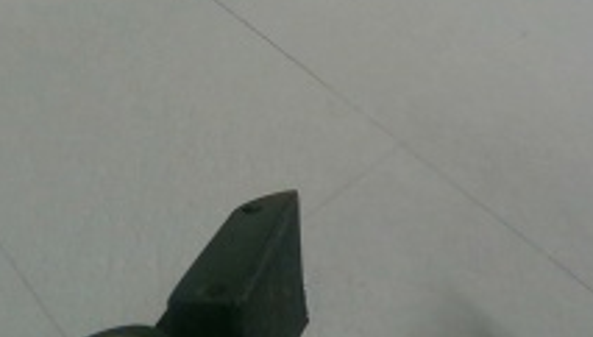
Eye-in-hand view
Depth to the spot at pixel column 135, row 265, please. [inches]
The spot at pixel column 135, row 265 has a depth from the camera of 5.9 inches.
Distance, the spot at pixel column 560, row 174 to the spot at pixel column 32, row 174 (inches)?
The 3D distance between the spot at pixel column 560, row 174 and the spot at pixel column 32, row 174 comes to 5.5 inches.
Checking: how far is the spot at pixel column 109, row 137 from my camera right now (inches)?
The camera sees the spot at pixel column 109, row 137 at a depth of 7.0 inches.
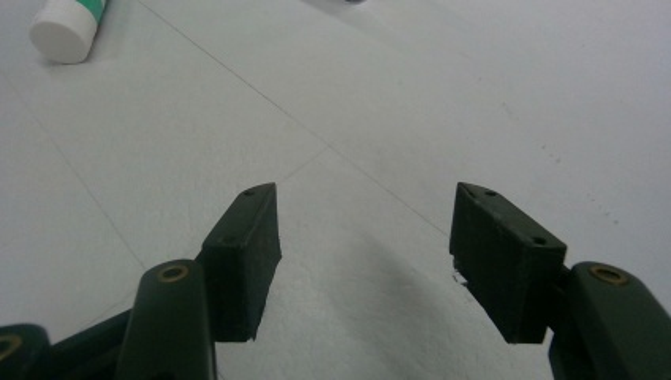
Depth to the spot at pixel column 34, row 117, please. [inches]
The spot at pixel column 34, row 117 has a depth from the camera of 6.8 inches.
Distance, the spot at pixel column 388, row 89 to the spot at pixel column 342, row 67 (inches)?
The 3D distance between the spot at pixel column 388, row 89 and the spot at pixel column 342, row 67 comes to 1.2 inches.
Checking: how far is the spot at pixel column 388, row 89 from my camera right now (inches)?
The camera sees the spot at pixel column 388, row 89 at a depth of 7.4 inches.
